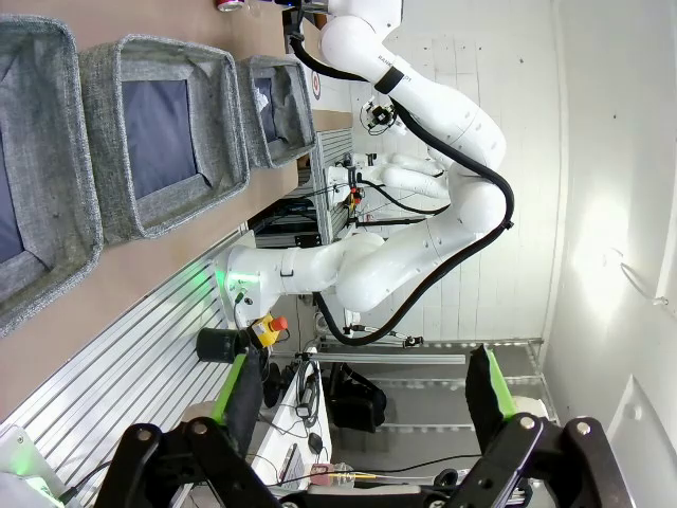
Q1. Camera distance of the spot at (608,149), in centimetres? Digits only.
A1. 225.6

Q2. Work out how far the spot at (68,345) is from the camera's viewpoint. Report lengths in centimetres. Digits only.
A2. 32.5

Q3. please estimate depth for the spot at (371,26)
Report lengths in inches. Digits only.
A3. 22.4

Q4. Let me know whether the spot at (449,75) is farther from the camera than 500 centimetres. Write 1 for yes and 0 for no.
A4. 0

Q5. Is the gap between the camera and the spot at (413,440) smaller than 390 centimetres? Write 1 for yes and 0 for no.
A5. 1

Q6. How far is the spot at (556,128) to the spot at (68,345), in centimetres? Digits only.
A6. 380.1

